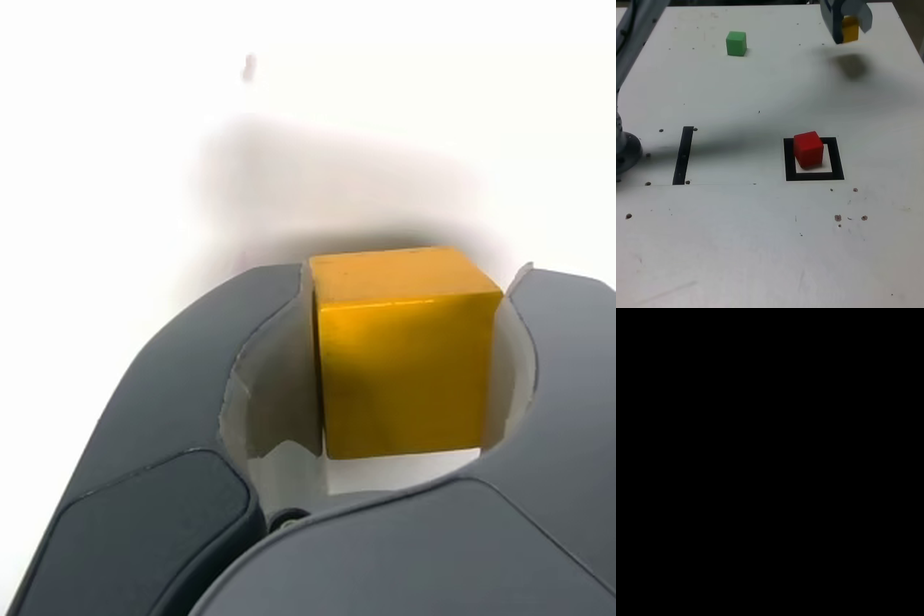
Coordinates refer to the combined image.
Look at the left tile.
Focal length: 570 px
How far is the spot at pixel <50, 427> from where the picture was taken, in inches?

8.2 inches

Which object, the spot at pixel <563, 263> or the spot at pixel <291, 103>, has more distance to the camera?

The spot at pixel <563, 263>

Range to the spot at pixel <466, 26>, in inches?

7.3 inches

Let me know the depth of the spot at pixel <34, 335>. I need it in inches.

7.8 inches

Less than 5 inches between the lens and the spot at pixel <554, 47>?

No

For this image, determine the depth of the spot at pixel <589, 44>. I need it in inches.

7.6 inches

